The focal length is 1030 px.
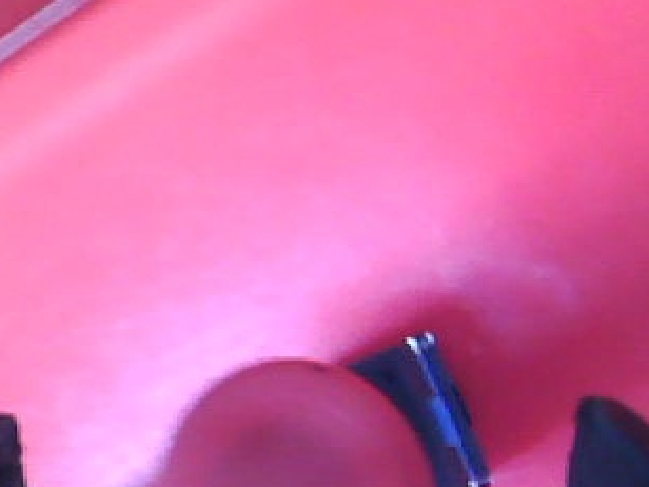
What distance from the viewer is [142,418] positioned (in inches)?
8.70

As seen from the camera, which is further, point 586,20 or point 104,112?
point 104,112

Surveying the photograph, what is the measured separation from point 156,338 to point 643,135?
0.107m

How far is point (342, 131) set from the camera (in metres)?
0.215

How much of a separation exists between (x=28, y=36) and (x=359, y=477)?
13.9 cm

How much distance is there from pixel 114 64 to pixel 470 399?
10.5 centimetres

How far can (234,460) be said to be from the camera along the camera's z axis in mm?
137

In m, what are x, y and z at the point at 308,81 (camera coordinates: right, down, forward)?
(-0.003, -0.034, 0.217)

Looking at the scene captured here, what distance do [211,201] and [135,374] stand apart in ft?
0.132

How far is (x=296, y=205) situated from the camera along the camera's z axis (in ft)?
0.709

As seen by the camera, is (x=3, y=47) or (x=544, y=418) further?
(x=3, y=47)

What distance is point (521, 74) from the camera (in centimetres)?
20.8

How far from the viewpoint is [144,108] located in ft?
0.738

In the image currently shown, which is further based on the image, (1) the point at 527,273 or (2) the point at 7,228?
(2) the point at 7,228

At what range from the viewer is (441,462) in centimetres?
17.5

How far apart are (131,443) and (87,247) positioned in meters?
0.043

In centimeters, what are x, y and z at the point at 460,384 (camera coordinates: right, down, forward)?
(2.7, 2.8, 20.6)

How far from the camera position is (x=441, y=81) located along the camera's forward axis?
21.1cm

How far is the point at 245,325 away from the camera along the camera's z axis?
0.217 metres

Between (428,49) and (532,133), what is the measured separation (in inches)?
1.07

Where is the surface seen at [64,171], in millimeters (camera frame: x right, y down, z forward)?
(-58, -16, 228)
